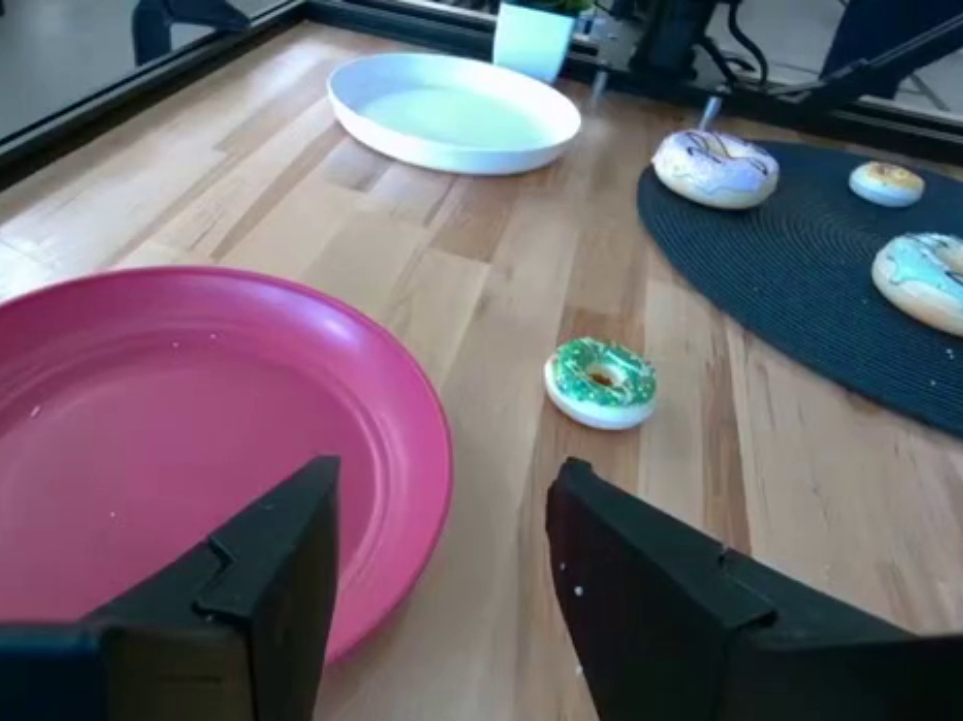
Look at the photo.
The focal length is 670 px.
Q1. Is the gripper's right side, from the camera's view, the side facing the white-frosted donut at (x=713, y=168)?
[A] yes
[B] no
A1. A

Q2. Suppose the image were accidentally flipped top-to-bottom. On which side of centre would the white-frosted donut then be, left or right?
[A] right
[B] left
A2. A

